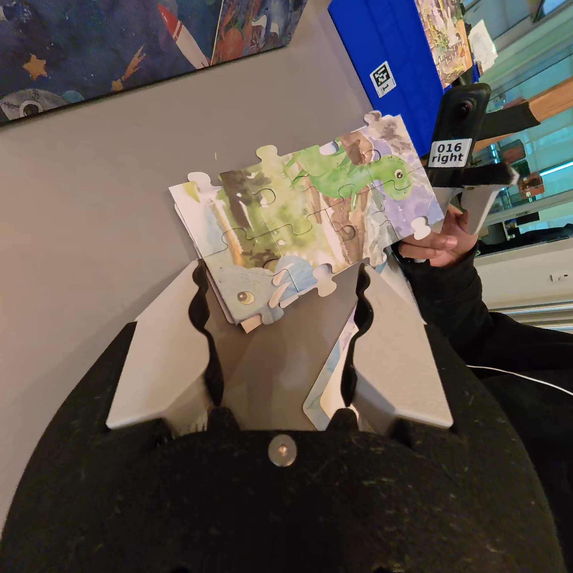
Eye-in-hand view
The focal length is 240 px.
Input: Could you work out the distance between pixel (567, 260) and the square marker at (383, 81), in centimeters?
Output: 315.0 centimeters
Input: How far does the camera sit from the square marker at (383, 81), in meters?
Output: 0.412 meters
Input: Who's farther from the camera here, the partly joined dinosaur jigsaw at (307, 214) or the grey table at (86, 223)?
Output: the partly joined dinosaur jigsaw
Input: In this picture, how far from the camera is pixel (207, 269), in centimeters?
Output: 15.2 centimeters
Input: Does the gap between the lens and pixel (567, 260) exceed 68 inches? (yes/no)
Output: yes
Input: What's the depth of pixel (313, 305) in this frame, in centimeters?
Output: 21.8 centimeters
